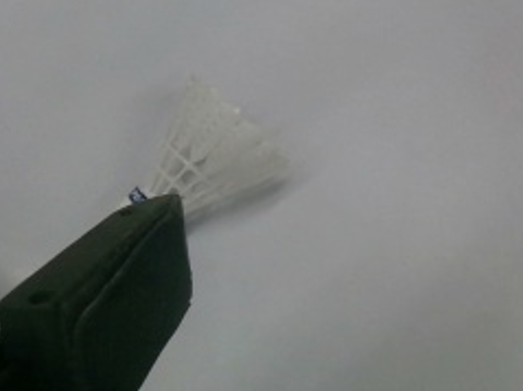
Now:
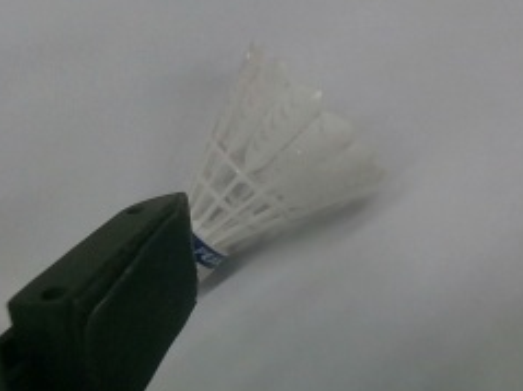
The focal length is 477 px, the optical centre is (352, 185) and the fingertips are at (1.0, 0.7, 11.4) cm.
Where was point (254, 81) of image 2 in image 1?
[195, 102]
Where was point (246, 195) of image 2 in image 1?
[192, 179]
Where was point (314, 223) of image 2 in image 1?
[243, 201]
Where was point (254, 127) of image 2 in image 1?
[196, 132]
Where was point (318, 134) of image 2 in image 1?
[239, 136]
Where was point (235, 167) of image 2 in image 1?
[183, 160]
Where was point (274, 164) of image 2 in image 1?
[210, 157]
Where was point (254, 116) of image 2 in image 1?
[196, 125]
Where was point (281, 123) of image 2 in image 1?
[213, 129]
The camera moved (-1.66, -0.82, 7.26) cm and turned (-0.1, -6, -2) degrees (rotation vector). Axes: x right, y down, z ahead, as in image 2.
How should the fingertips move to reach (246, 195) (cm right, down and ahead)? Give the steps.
In image 1: (192, 179)
Lens distortion: small
Corrected for the turn = (192, 179) rotated by (0.1, 6, 2) degrees = (246, 174)
Parallax in y = 174 − 195 = -21 px
Pixels from centre = 174 − 185 = -11 px
Depth = (focal length × move down − pixels from centre × move ahead) ÷ parallax = (477 × (-0.82) − (-11) × 7.26) ÷ (-21) = (-391.14 − (-79.86)) ÷ (-21) = -311.28 ÷ (-21) = 14.8 cm
Right of the camera = (x − centre x) × depth ÷ focal length = (246 − 352) × 14.8 ÷ 477 = -3.3 cm
Down from the camera = (y − centre y) × depth ÷ focal length = (195 − 185) × 14.8 ÷ 477 = 0.3 cm
Offset = (right, down, depth) − fingertips = (-3.3, 0.3, 14.8) − (1.0, 0.7, 11.4) = (-4.3, -0.4, 3.4) cm
Is that point where the fingertips would close? no
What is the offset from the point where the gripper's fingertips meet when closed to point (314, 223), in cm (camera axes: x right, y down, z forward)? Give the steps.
In image 1: (243, 201)
Lens distortion: small
Corrected for the turn = (243, 201) rotated by (0.1, 6, 2) degrees = (294, 197)
Parallax in y = 197 − 223 = -26 px
Pixels from centre = 197 − 185 = 12 px
Depth = (focal length × move down − pixels from centre × move ahead) ÷ parallax = (477 × (-0.82) − 12 × 7.26) ÷ (-26) = (-391.14 − 87.12) ÷ (-26) = -478.26 ÷ (-26) = 18.4 cm
Right of the camera = (x − centre x) × depth ÷ focal length = (314 − 352) × 18.4 ÷ 477 = -1.5 cm
Down from the camera = (y − centre y) × depth ÷ focal length = (223 − 185) × 18.4 ÷ 477 = 1.5 cm
Offset = (right, down, depth) − fingertips = (-1.5, 1.5, 18.4) − (1.0, 0.7, 11.4) = (-2.5, 0.8, 7.0) cm
Is that point where the fingertips would close? no
